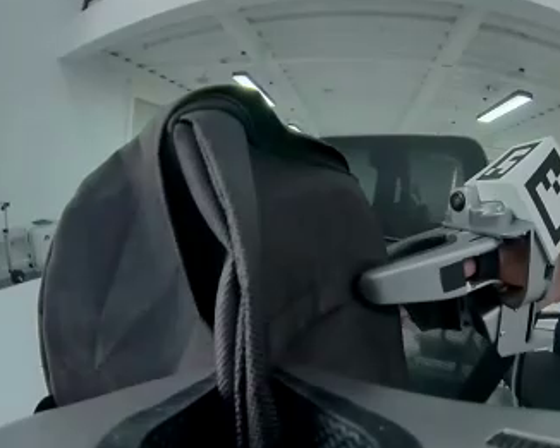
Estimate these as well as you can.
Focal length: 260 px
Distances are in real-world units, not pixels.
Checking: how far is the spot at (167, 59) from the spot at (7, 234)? Approx. 2.86 m
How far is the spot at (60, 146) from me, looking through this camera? Approx. 2.30 m
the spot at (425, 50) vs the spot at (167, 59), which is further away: The spot at (167, 59)
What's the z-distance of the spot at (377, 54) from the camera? Approx. 2.58 m
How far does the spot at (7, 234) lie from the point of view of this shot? Approx. 1.59 m
